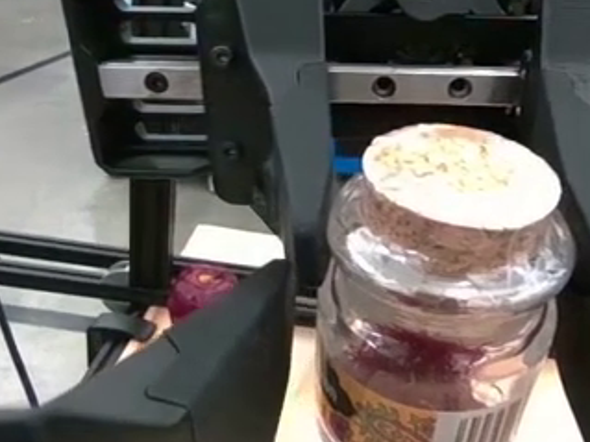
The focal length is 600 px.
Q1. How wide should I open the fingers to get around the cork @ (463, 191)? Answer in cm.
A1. 2.8

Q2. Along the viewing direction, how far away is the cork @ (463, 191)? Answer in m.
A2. 0.086

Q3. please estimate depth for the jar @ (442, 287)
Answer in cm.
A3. 8.2

